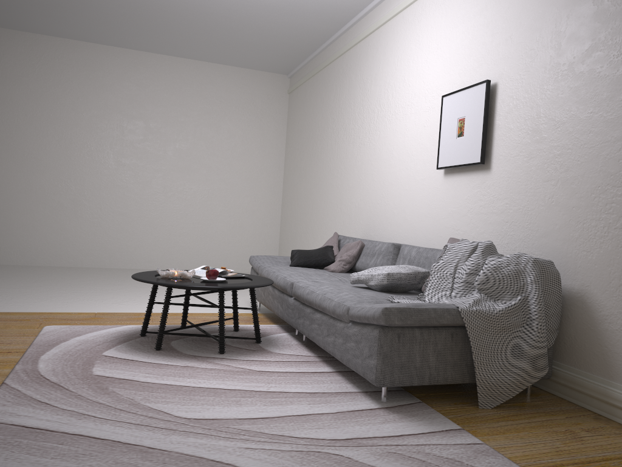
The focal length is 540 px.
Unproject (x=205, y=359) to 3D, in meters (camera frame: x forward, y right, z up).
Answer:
(3.20, -0.75, -0.75)

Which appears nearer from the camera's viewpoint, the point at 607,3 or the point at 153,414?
the point at 153,414

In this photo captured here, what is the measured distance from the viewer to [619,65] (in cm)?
275

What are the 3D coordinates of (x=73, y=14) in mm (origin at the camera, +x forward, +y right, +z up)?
(6610, -3187, 2690)

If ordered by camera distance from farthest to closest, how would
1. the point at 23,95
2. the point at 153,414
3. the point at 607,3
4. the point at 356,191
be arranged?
the point at 23,95 > the point at 356,191 > the point at 607,3 > the point at 153,414

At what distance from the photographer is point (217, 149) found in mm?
8365

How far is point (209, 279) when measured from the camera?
3566mm

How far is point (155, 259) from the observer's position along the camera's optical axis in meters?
8.12

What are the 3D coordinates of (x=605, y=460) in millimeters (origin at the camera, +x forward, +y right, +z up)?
(2161, 1098, -906)

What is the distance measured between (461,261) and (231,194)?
5.93 meters

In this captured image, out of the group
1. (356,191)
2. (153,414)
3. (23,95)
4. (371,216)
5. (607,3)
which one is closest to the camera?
(153,414)

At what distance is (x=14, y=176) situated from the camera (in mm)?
7426

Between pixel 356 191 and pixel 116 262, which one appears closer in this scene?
pixel 356 191

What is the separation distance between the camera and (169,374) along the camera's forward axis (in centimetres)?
287

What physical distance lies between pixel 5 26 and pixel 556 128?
7336 millimetres

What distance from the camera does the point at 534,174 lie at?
129 inches

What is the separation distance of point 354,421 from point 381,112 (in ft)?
12.0

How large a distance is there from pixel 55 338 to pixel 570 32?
12.0 ft

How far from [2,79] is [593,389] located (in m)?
7.95

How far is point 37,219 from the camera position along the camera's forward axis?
755 centimetres

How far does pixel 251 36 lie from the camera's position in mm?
6969

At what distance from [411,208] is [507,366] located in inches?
86.0

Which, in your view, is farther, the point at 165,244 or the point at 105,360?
the point at 165,244
